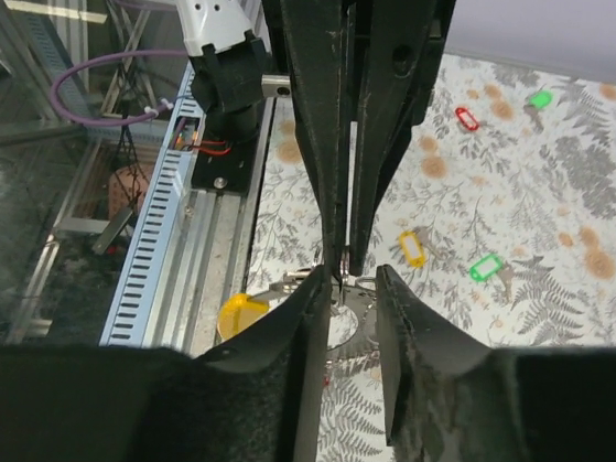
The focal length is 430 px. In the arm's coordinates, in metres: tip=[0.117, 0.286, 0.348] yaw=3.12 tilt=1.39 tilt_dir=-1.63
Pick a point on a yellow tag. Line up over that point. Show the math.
Yellow tag: pixel (410, 244)
Where the gripper would land: (346, 290)
Offset right in the image ≈ 0.129 m
Offset up in the image ≈ 0.184 m
Image right, in the arm's axes = (cos(yaw), sin(yaw)) = (cos(3.12), sin(3.12)) = (-1.000, 0.022)
Image up, in the arm's axes = (-sin(yaw), cos(yaw)) = (-0.022, -1.000)
Move = offset right × image right + offset up × image up = 0.129 × (-1.000, 0.022) + 0.184 × (-0.022, -1.000) = (-0.133, -0.181) m
New position = tip + move = (0.117, 0.286) + (-0.133, -0.181) = (-0.016, 0.105) m
Distance to move = √((-0.133)² + (-0.181)²) = 0.225 m
Already lined up (within 0.02 m)? 0.225 ≥ 0.02, so no
